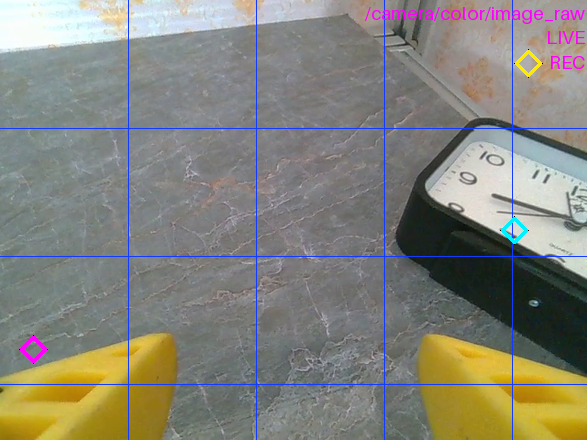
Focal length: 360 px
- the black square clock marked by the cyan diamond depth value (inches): 6.8
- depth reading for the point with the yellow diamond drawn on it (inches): 12.9
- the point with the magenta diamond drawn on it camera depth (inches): 6.4
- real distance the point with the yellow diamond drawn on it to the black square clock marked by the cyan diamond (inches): 9.4
